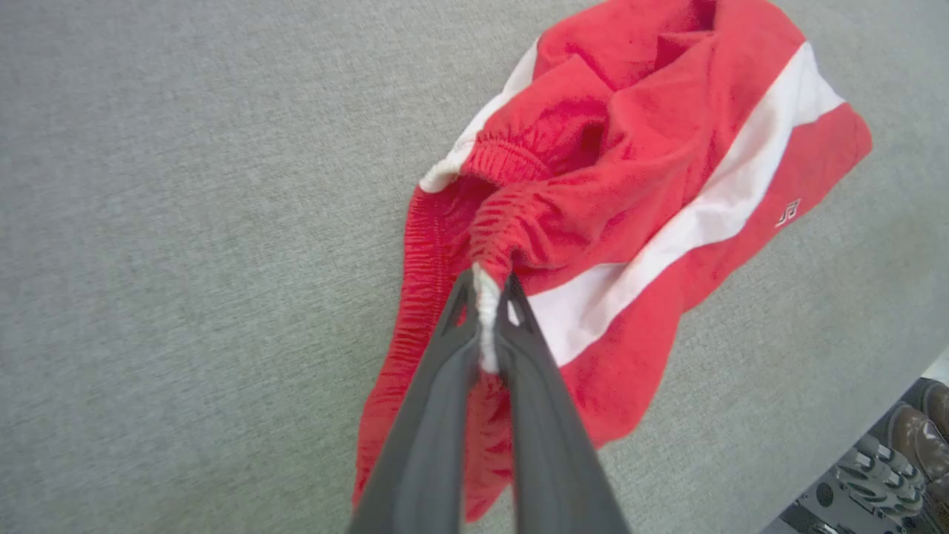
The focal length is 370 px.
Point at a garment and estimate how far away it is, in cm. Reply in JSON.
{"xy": [652, 148], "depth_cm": 12.8}
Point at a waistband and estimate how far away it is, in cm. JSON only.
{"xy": [426, 297], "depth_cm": 14.8}
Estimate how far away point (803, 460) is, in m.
0.177
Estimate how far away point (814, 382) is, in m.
0.191
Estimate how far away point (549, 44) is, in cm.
16.5
